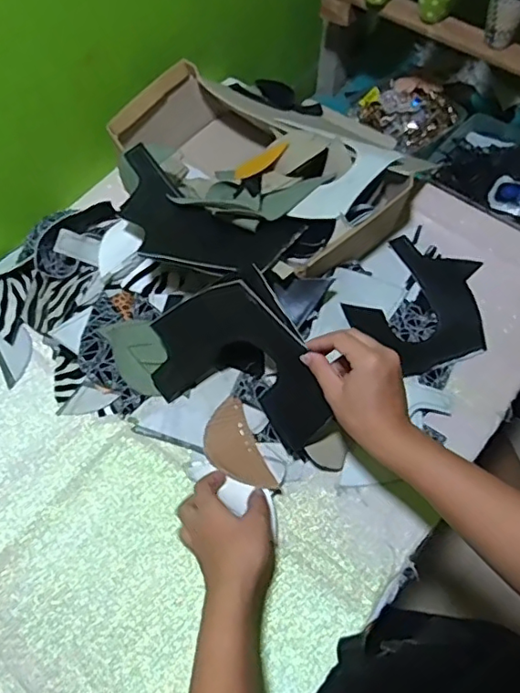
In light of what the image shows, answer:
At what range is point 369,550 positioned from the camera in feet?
1.903

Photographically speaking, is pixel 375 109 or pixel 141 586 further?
pixel 375 109

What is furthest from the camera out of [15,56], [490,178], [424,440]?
[490,178]

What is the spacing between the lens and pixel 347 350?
0.491m

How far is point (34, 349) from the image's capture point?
0.678m

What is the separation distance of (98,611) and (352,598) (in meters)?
0.247

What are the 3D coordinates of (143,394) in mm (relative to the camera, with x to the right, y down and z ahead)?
(-130, 54, 642)

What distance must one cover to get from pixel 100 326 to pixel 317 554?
0.342 meters

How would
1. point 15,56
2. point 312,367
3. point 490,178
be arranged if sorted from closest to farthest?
point 312,367, point 15,56, point 490,178

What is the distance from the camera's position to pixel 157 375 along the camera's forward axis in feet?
2.104

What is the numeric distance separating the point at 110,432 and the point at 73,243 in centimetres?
22.5

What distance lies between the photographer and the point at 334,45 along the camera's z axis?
1034 mm

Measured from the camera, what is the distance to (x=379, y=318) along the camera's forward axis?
0.684 metres

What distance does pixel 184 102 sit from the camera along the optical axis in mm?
804

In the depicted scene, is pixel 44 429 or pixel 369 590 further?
pixel 44 429

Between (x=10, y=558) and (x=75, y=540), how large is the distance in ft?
0.212

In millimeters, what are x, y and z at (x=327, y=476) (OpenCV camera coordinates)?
(73, 139, 613)

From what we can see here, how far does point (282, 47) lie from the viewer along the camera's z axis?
98.0cm

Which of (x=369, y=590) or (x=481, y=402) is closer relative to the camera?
(x=369, y=590)

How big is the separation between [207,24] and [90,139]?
0.241 m

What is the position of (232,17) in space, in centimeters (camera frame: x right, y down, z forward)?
(-4.1, -48.8, 84.3)

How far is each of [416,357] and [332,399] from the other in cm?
21.6

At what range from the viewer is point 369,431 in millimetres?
481
